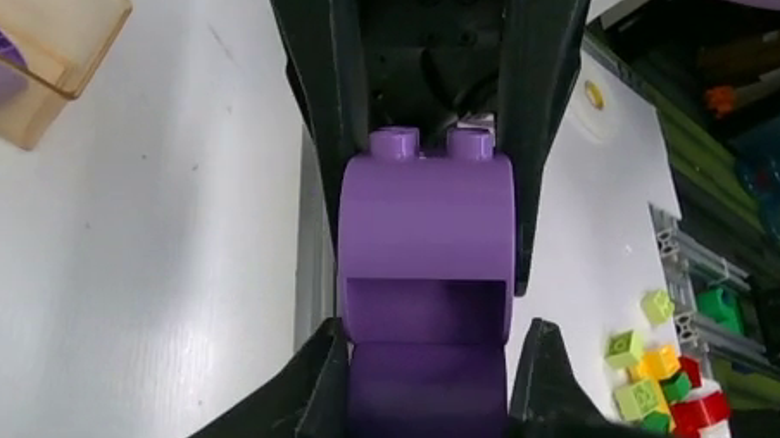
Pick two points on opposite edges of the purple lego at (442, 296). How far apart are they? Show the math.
Actual size ≈ 3.3 cm
Endpoints: (342, 296), (511, 296)
Size in pixels = 511 − 342 = 169 px
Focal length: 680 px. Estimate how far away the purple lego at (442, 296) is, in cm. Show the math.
Depth = focal length × actual size / size in pixels = 680 × 3.3 / 169 = 13.3 cm
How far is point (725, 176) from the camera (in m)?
4.002
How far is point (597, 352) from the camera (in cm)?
69.8
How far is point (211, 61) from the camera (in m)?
0.477
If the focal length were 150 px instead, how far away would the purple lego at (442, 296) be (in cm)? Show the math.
Depth = focal length × actual size / size in pixels = 150 × 3.3 / 169 = 2.9 cm
